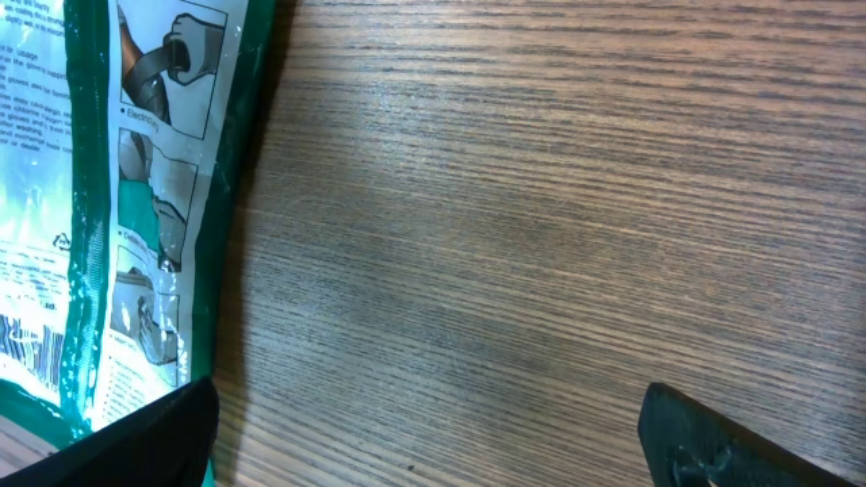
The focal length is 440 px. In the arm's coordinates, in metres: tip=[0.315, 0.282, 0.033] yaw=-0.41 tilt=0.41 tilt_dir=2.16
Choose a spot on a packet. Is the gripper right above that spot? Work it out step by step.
Packet: at (130, 73)
Spot straight below the gripper: (477, 328)
Error right in the image ≈ -0.122 m
Error up in the image ≈ 0.079 m
Image right, in the arm's axes = (cos(yaw), sin(yaw)) = (cos(-0.41), sin(-0.41)) = (0.917, -0.399)
Image up, in the arm's axes = (-sin(yaw), cos(yaw)) = (0.399, 0.917)
Move = error right × image right + error up × image up = -0.122 × (0.917, -0.399) + 0.079 × (0.399, 0.917) = (-0.080, 0.121) m
Target = tip + move = (0.315, 0.282) + (-0.080, 0.121) = (0.235, 0.403) m
Distance to move = √((-0.080)² + 0.121²) = 0.145 m
Lined up (within 0.02 m)? 0.145 ≥ 0.02, so no
